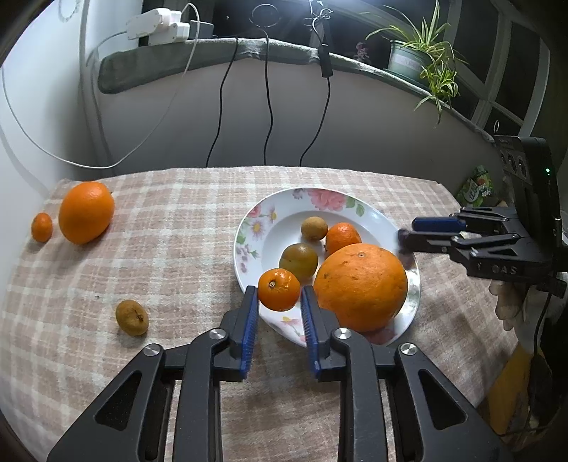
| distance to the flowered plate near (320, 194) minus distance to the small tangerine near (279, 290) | 13.1 cm. |
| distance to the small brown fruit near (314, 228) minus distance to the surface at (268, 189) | -7.1 cm. |
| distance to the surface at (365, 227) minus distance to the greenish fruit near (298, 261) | 5.6 cm. |
